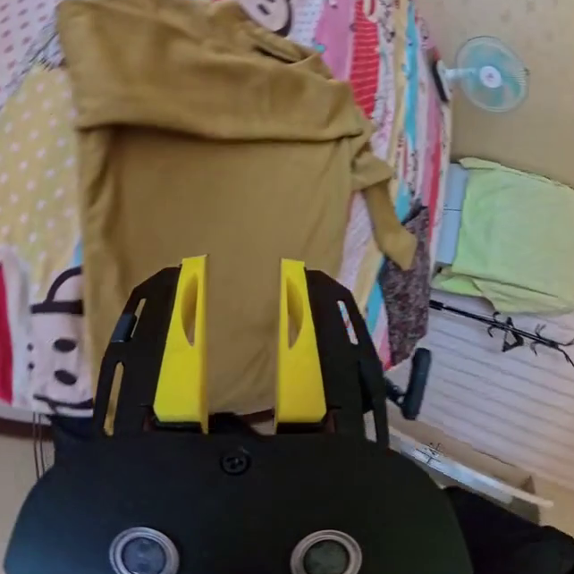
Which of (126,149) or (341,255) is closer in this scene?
(126,149)

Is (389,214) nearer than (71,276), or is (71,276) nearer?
(71,276)

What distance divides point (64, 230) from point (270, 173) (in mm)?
298

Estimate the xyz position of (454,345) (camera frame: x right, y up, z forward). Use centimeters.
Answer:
(161.8, -57.4, 214.3)

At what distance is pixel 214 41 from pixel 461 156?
222.0 cm

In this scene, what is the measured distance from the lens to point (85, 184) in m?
0.19

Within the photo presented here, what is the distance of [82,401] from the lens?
9.38 inches

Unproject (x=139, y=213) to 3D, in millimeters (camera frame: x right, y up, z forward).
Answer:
(-169, 84, 250)

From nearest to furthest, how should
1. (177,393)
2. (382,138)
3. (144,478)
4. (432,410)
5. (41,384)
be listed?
(144,478) → (177,393) → (41,384) → (382,138) → (432,410)

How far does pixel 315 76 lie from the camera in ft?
1.21

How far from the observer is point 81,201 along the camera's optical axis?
19.5 centimetres

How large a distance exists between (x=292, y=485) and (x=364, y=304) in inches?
27.60

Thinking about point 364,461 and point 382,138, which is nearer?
point 364,461

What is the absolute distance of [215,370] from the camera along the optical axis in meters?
0.37

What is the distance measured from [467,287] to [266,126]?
2.15 meters

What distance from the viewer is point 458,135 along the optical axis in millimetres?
1473

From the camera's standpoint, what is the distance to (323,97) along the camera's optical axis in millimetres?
399

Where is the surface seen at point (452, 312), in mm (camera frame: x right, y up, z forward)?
(1521, -252, 2072)

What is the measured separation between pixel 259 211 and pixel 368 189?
339 mm

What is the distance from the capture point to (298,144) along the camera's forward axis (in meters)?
0.39

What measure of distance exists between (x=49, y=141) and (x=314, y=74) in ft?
1.46

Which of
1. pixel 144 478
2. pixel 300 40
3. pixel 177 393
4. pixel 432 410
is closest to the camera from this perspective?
pixel 144 478

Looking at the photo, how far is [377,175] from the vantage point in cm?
54.7
